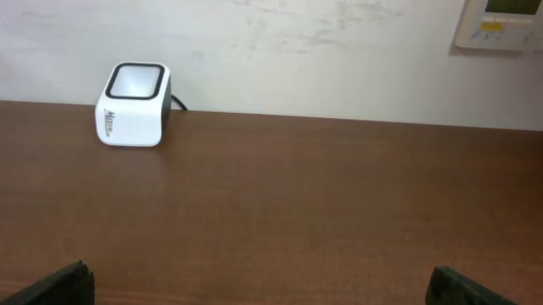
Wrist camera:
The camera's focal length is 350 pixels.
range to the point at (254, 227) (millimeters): 362
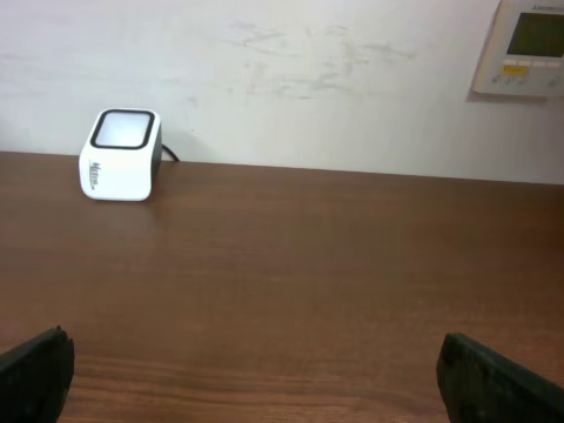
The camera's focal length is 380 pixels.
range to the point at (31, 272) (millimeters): 349
